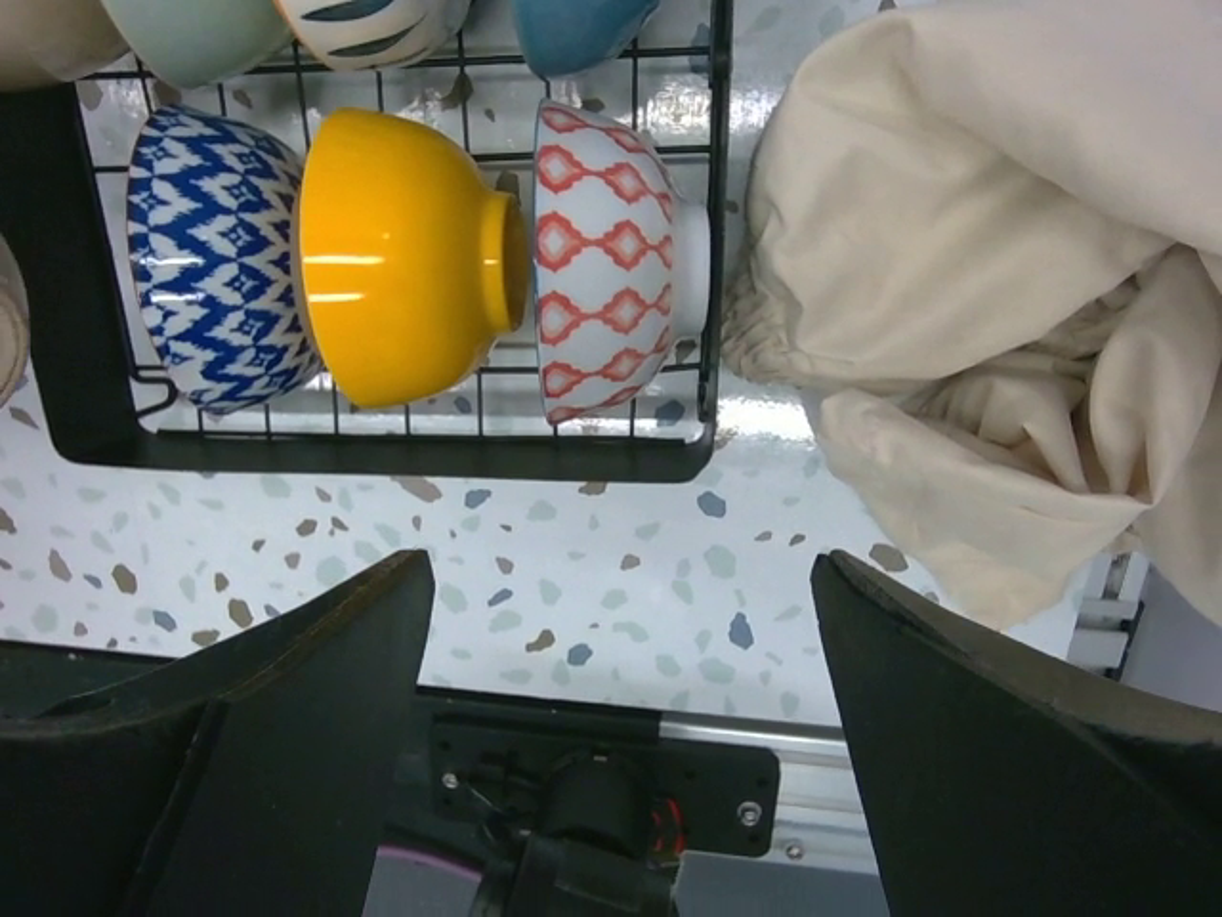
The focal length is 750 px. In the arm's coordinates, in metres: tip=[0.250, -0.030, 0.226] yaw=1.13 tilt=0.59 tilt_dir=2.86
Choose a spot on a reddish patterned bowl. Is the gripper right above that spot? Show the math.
Reddish patterned bowl: pixel (621, 243)
Spot straight below the gripper: (671, 373)
Offset right in the picture ≈ -0.011 m
Offset up in the picture ≈ 0.060 m
Picture right, in the arm's axes = (cos(yaw), sin(yaw)) = (cos(1.13), sin(1.13)) = (0.427, 0.904)
Picture up, in the arm's axes = (-sin(yaw), cos(yaw)) = (-0.904, 0.427)
Move = offset right · picture right + offset up · picture up = -0.011 · (0.427, 0.904) + 0.060 · (-0.904, 0.427) = (-0.059, 0.016) m
New position = tip + move = (0.250, -0.030) + (-0.059, 0.016) = (0.191, -0.014) m
Length of the move = √((-0.059)² + 0.016²) = 0.061 m
Lined up (within 0.02 m)? 0.061 ≥ 0.02, so no
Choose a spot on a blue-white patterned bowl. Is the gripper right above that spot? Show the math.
Blue-white patterned bowl: pixel (214, 182)
Spot straight below the gripper: (671, 373)
Offset right in the picture ≈ -0.148 m
Offset up in the picture ≈ 0.080 m
Picture right, in the arm's axes = (cos(yaw), sin(yaw)) = (cos(1.13), sin(1.13)) = (0.427, 0.904)
Picture up, in the arm's axes = (-sin(yaw), cos(yaw)) = (-0.904, 0.427)
Move = offset right · picture right + offset up · picture up = -0.148 · (0.427, 0.904) + 0.080 · (-0.904, 0.427) = (-0.136, -0.100) m
New position = tip + move = (0.250, -0.030) + (-0.136, -0.100) = (0.114, -0.130) m
Length of the move = √((-0.136)² + (-0.100)²) = 0.169 m
Lined up (within 0.02 m)? 0.169 ≥ 0.02, so no
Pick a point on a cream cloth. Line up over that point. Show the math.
Cream cloth: pixel (986, 195)
Spot straight below the gripper: (671, 373)
Offset right in the picture ≈ 0.112 m
Offset up in the picture ≈ 0.076 m
Picture right, in the arm's axes = (cos(yaw), sin(yaw)) = (cos(1.13), sin(1.13)) = (0.427, 0.904)
Picture up, in the arm's axes = (-sin(yaw), cos(yaw)) = (-0.904, 0.427)
Move = offset right · picture right + offset up · picture up = 0.112 · (0.427, 0.904) + 0.076 · (-0.904, 0.427) = (-0.021, 0.134) m
New position = tip + move = (0.250, -0.030) + (-0.021, 0.134) = (0.229, 0.104) m
Length of the move = √((-0.021)² + 0.134²) = 0.136 m
Lined up already (within 0.02 m)? 0.136 ≥ 0.02, so no
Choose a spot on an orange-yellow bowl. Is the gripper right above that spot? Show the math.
Orange-yellow bowl: pixel (413, 249)
Spot straight below the gripper: (671, 373)
Offset right in the picture ≈ -0.080 m
Offset up in the picture ≈ 0.059 m
Picture right, in the arm's axes = (cos(yaw), sin(yaw)) = (cos(1.13), sin(1.13)) = (0.427, 0.904)
Picture up, in the arm's axes = (-sin(yaw), cos(yaw)) = (-0.904, 0.427)
Move = offset right · picture right + offset up · picture up = -0.080 · (0.427, 0.904) + 0.059 · (-0.904, 0.427) = (-0.087, -0.047) m
New position = tip + move = (0.250, -0.030) + (-0.087, -0.047) = (0.163, -0.077) m
Length of the move = √((-0.087)² + (-0.047)²) = 0.099 m
Lined up (within 0.02 m)? 0.099 ≥ 0.02, so no
